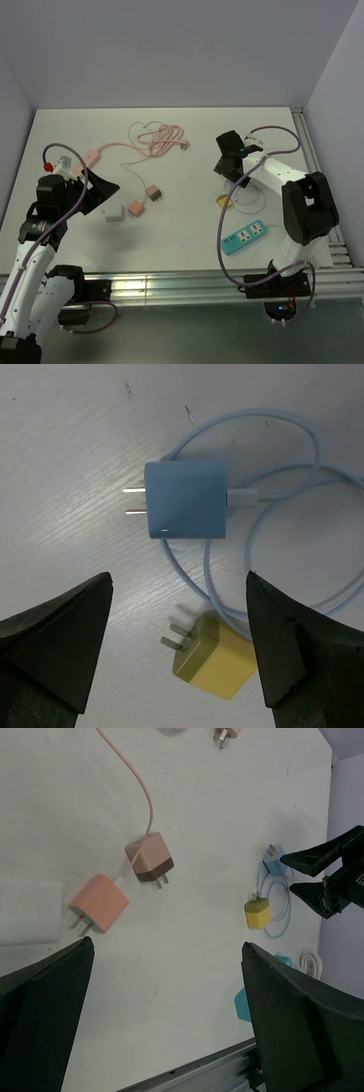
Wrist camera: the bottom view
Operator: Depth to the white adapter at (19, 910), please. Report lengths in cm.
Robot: 22.9
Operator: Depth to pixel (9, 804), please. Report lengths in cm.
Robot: 24.7
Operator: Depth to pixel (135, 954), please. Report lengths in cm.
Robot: 34.8
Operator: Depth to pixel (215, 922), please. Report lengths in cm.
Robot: 45.6
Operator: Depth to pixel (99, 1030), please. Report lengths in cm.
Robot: 31.8
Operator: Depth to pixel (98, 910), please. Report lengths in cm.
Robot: 28.2
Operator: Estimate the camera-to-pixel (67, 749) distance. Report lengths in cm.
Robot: 28.0
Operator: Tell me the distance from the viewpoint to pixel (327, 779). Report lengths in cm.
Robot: 76.2
